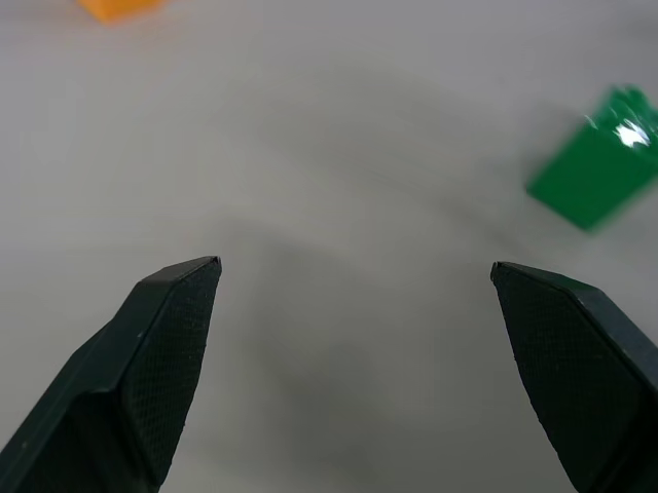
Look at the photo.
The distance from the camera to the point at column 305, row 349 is 111 mm.
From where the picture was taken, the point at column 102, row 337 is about 62 mm away.
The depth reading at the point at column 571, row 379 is 70 mm.
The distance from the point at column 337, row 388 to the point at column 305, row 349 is 14 mm.
